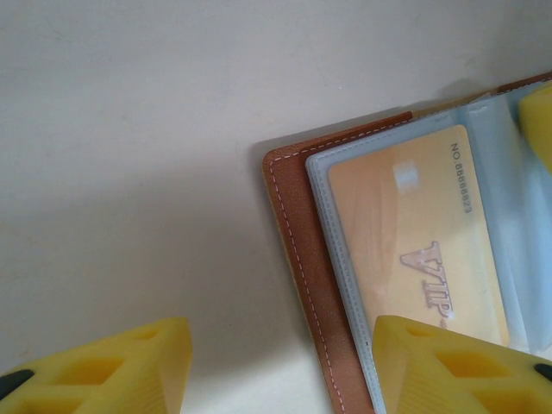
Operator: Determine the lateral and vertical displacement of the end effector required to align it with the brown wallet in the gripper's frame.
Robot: Just 0.1 centimeters to the right and 3.5 centimeters up.
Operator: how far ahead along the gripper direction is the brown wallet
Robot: About 3.3 centimeters along the axis.
